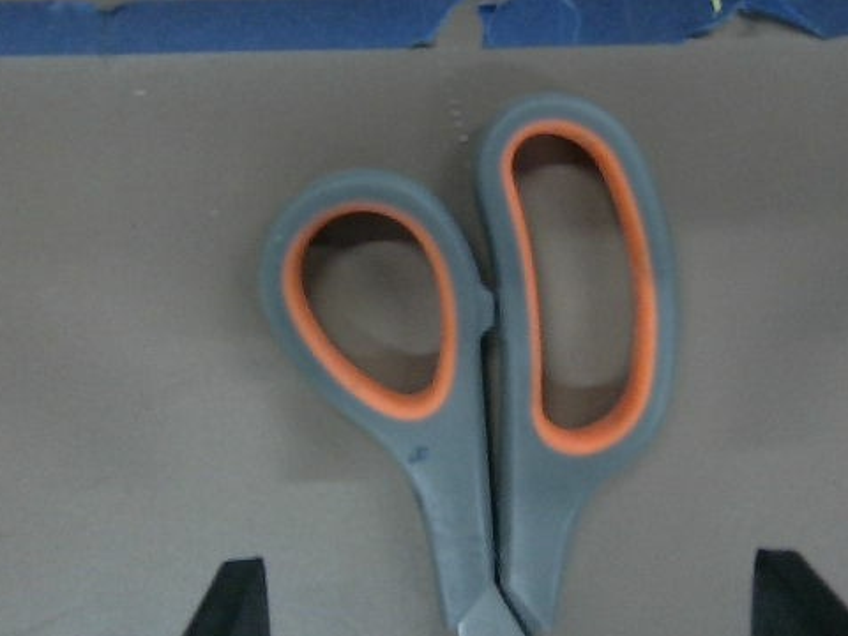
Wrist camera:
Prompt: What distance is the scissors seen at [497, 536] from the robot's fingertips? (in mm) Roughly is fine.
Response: ~8 millimetres

